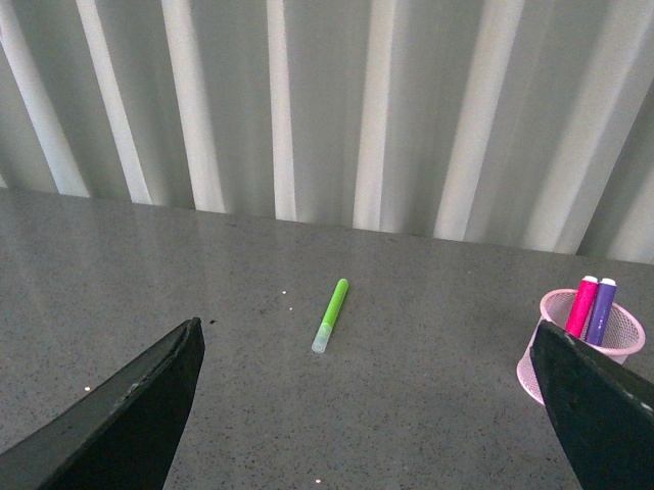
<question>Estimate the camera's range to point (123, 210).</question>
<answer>75.6 cm</answer>
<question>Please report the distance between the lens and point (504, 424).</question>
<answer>39.7 cm</answer>
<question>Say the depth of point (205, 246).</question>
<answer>65.7 cm</answer>
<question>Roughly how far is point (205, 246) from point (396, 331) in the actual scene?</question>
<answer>33.8 cm</answer>
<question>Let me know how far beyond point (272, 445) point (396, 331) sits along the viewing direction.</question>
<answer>13.6 cm</answer>
